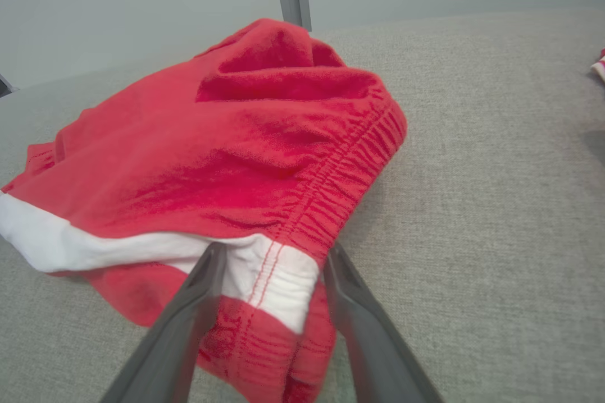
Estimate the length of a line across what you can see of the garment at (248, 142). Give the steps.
Actual span ≈ 15.9 cm
Opposite edges: (136, 323), (313, 39)
Span in pixels = √((313 − 136)² + (323 − 39)²) = 335 px
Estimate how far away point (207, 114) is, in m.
0.12
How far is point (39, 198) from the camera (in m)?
0.16
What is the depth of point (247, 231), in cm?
10.3
